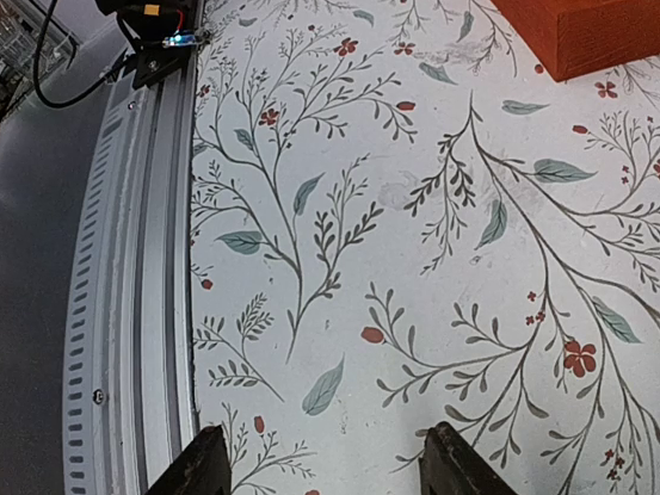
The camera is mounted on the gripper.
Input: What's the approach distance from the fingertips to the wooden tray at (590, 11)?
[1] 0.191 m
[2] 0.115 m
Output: [2] 0.115 m
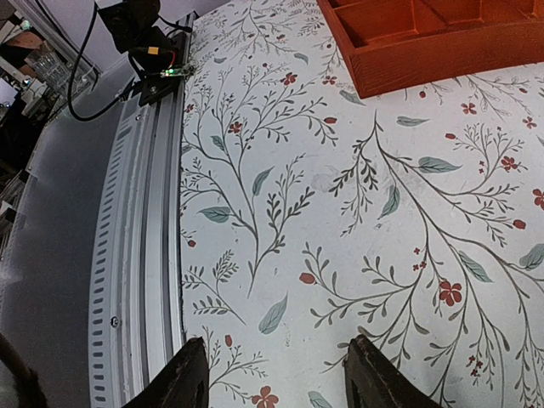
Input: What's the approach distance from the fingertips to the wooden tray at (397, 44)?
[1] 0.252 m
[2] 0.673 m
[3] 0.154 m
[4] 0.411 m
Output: [3] 0.154 m
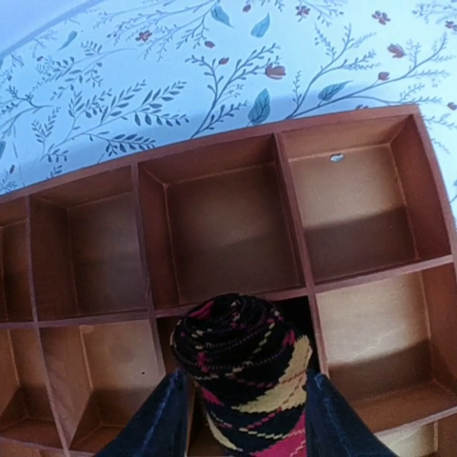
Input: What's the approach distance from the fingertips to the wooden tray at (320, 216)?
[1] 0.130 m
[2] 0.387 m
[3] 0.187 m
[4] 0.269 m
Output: [1] 0.130 m
